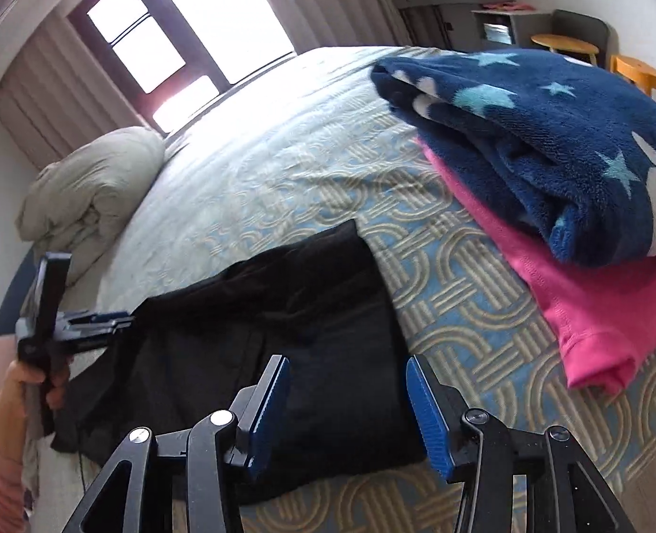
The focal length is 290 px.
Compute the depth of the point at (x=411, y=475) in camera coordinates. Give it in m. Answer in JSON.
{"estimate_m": 0.141}
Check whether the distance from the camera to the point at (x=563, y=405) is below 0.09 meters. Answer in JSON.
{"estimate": false}
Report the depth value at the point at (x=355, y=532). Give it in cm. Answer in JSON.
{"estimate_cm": 13.0}
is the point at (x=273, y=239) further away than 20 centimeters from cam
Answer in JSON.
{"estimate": true}
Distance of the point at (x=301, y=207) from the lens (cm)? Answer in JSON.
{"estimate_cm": 35.1}
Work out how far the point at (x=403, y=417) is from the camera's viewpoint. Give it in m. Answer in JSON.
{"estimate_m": 0.151}
